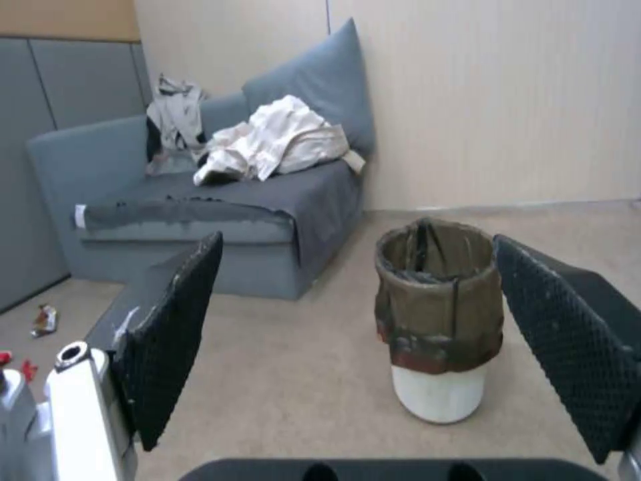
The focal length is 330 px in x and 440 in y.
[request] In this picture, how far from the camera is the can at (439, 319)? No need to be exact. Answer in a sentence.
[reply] Along the camera's viewing axis, the can at (439, 319) is 584 mm out.
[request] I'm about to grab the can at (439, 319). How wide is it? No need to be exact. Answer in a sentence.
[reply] For the can at (439, 319), the width is 242 mm.
